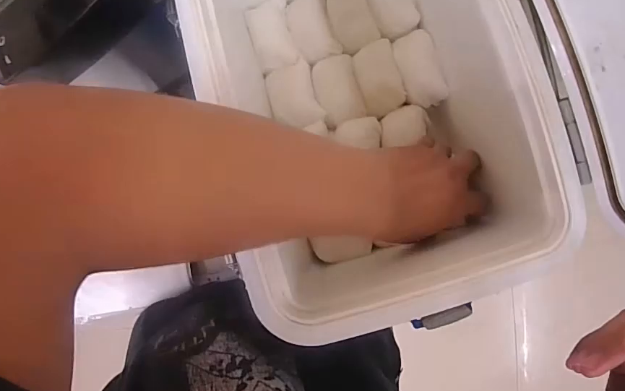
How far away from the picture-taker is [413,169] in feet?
1.031

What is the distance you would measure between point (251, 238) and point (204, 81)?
0.414ft

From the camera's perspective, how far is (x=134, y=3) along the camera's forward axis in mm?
262

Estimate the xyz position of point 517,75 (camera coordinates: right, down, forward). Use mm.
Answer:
(135, -80, 266)

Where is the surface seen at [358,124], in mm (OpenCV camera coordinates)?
(43, -67, 420)

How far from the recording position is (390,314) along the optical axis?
0.265m

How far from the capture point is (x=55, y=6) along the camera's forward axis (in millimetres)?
232

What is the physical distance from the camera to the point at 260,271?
27.1 centimetres

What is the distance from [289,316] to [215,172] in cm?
12.2

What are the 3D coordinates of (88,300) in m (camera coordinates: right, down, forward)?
(-0.297, 0.137, 0.525)

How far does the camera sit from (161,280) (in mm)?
524

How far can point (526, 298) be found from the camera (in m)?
1.393

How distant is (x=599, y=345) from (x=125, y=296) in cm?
51.5

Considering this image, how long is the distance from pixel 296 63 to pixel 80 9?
9.31 inches

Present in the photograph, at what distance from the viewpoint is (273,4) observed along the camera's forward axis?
42.2 cm

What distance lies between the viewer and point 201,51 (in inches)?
10.77
